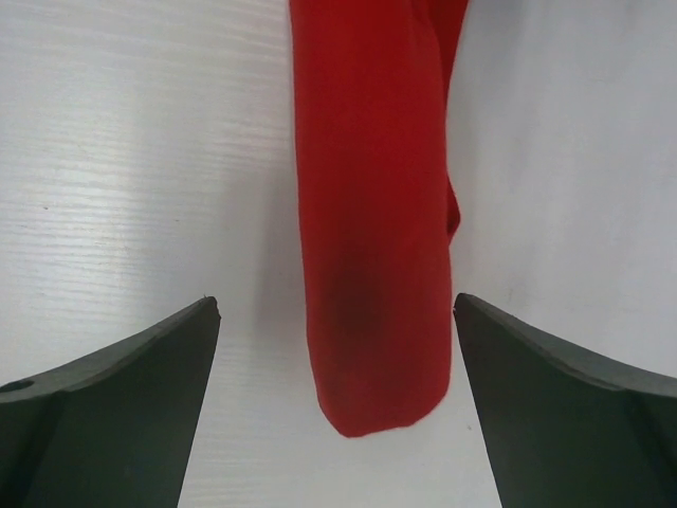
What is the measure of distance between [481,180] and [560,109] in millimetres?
59

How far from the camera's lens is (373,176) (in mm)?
171

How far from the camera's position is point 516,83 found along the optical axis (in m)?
0.213

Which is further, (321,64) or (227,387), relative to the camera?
(227,387)

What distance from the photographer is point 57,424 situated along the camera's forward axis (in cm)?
6.3

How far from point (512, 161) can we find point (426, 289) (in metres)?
0.095

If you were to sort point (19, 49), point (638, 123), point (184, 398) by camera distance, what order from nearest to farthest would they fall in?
point (184, 398) < point (19, 49) < point (638, 123)

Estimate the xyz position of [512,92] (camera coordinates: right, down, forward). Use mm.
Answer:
(91, -89, 213)

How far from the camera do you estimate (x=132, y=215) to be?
7.43 inches

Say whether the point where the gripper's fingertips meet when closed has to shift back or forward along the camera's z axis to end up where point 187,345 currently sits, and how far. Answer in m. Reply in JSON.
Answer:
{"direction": "back", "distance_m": 0.035}

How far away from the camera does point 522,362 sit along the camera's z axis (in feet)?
0.307

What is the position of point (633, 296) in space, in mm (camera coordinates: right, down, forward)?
(179, 22, 244)

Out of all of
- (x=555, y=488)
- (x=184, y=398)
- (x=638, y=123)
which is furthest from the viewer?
(x=638, y=123)

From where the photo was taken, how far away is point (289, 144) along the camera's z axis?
19.6cm

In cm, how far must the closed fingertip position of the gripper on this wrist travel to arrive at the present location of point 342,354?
3.8

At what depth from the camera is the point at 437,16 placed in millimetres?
189

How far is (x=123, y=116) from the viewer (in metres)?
0.180

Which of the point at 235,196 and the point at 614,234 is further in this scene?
the point at 614,234

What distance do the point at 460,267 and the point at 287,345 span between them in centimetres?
10.3

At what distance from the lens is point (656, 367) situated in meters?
0.253

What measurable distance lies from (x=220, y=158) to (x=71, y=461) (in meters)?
0.150

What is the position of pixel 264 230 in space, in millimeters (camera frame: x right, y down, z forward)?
(-37, -15, 201)

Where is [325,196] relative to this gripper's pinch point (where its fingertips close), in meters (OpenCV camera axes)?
(-0.005, -0.045, 0.024)

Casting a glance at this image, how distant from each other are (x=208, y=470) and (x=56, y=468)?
0.577 feet

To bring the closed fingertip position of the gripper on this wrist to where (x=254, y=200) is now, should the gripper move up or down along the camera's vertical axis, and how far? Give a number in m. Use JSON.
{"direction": "up", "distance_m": 0.047}

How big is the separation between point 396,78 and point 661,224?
0.189 m

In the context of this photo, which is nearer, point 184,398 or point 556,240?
point 184,398
